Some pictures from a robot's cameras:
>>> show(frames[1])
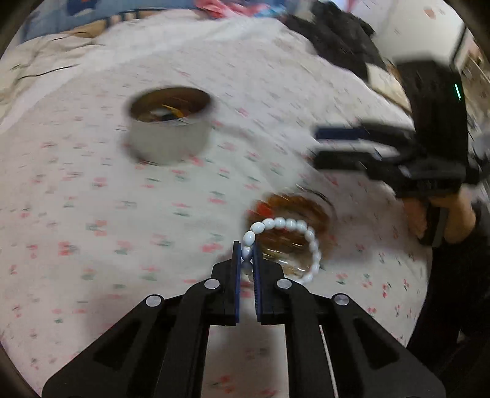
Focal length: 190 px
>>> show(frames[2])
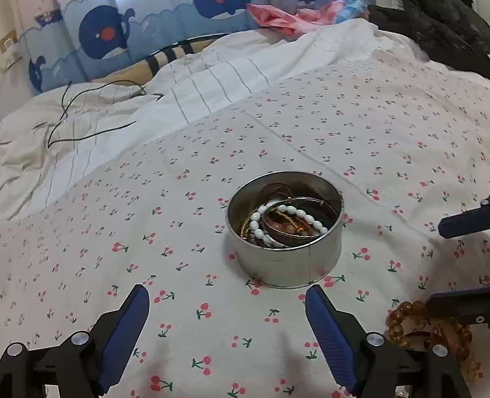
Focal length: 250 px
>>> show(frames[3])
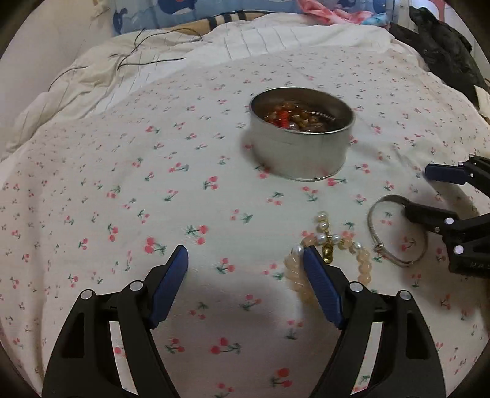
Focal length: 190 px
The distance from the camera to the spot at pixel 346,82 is 240 millimeters.
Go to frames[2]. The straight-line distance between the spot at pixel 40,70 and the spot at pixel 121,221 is 868 millimeters.
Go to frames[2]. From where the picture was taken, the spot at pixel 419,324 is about 136 millimeters away.
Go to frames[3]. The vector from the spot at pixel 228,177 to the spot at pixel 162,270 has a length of 96 millimeters.
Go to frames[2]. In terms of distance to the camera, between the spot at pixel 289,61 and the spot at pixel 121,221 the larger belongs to the spot at pixel 289,61.
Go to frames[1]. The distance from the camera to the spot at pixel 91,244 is 113 millimeters.
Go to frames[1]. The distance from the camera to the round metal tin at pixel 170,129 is 149 millimeters.
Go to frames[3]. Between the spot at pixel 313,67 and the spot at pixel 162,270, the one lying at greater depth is the spot at pixel 313,67.
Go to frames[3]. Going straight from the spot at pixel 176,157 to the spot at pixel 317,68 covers 310 millimeters.
